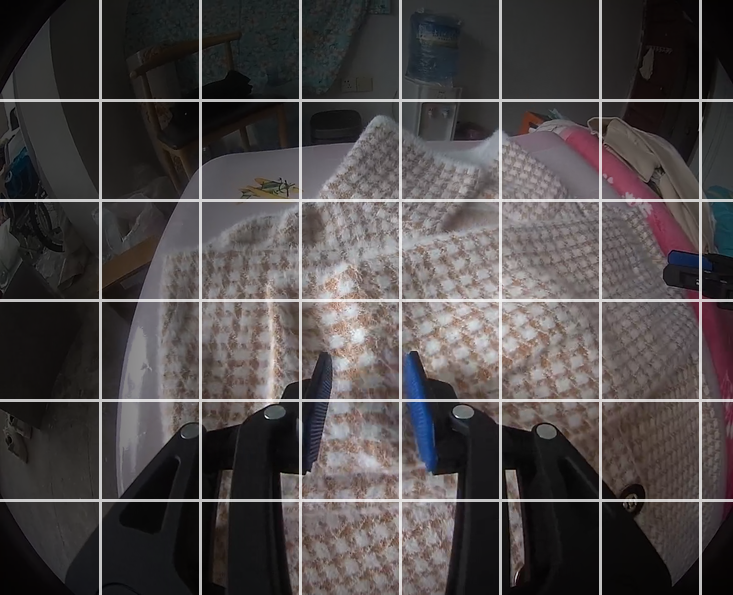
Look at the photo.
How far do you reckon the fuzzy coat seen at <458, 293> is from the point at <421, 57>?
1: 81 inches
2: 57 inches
2

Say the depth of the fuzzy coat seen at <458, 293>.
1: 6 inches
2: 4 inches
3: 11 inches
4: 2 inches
1

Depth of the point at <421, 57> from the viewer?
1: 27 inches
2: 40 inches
2

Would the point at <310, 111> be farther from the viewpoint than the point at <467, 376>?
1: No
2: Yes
2

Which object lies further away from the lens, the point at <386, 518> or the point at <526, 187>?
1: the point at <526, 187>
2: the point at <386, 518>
1

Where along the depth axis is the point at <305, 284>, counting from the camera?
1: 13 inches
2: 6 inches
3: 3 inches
2

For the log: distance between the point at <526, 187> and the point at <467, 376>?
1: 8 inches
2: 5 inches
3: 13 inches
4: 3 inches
1

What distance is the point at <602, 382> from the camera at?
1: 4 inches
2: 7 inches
1

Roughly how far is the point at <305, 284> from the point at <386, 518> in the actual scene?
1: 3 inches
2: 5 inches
2

